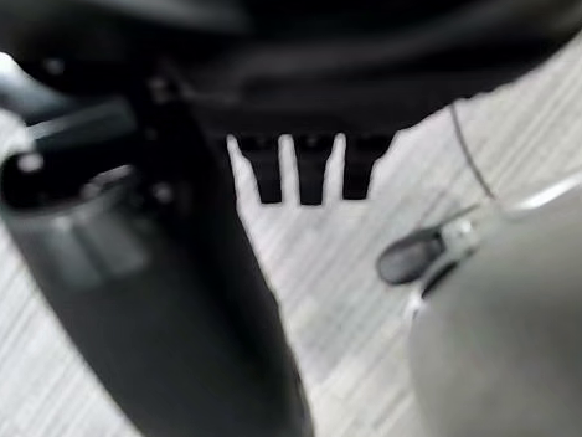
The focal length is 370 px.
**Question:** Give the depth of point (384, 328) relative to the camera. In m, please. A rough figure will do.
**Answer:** 0.60 meters

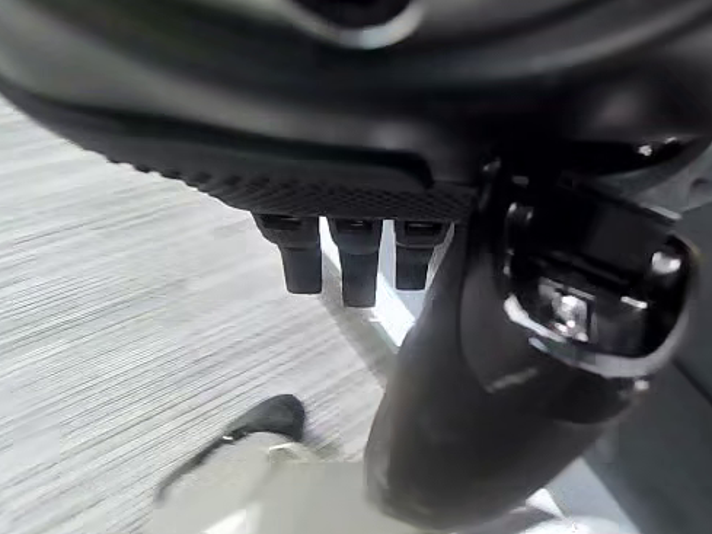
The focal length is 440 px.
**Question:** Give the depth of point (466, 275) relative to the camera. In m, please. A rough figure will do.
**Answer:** 0.07 meters

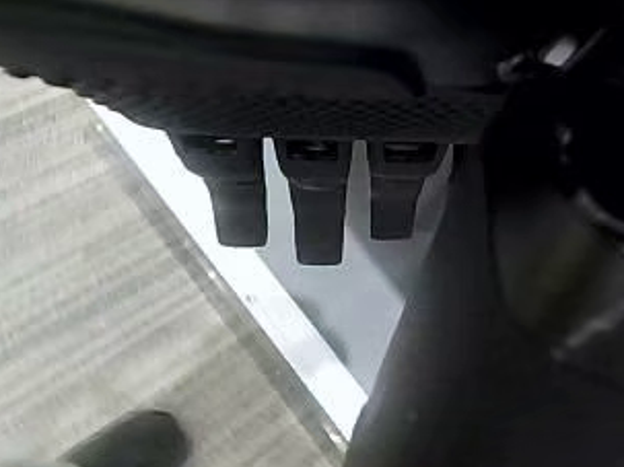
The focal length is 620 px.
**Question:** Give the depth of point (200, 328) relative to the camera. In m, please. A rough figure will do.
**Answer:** 0.63 meters

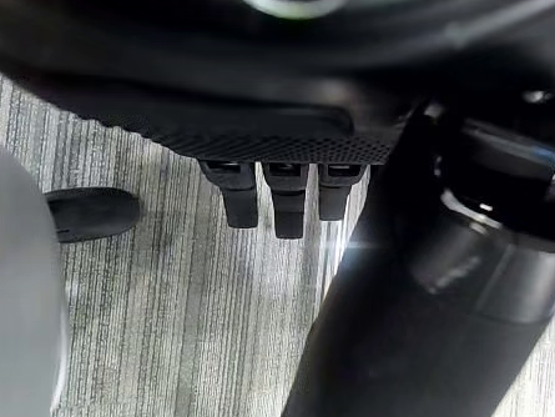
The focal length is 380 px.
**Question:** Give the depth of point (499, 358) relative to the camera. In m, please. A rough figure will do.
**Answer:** 0.05 meters

